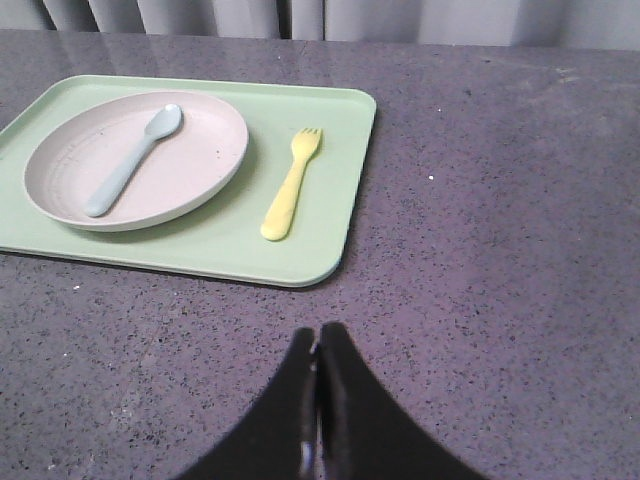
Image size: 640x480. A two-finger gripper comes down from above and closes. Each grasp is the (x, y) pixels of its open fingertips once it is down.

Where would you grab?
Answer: [[118, 157], [171, 173]]

